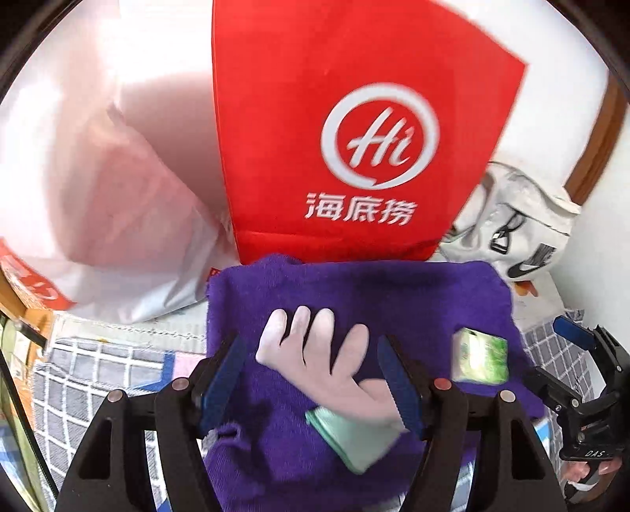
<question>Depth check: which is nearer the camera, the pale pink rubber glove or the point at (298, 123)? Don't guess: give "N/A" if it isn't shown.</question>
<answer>The point at (298, 123).</answer>
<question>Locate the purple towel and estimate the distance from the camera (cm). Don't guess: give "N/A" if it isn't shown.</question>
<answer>(394, 292), 25.2 centimeters</answer>
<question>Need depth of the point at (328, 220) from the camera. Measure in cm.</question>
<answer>~20.8 centimeters.</answer>
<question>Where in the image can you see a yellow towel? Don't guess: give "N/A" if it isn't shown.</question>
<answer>N/A</answer>
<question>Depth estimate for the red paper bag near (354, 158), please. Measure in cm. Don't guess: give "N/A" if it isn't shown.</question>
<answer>~15.7 centimeters.</answer>
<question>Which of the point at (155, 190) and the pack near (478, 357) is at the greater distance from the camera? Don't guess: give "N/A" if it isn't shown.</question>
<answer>The pack near (478, 357).</answer>
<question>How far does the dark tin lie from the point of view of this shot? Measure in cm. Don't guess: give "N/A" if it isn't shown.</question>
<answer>N/A</answer>
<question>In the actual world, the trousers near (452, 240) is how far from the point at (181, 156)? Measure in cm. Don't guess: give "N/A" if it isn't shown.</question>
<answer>N/A</answer>
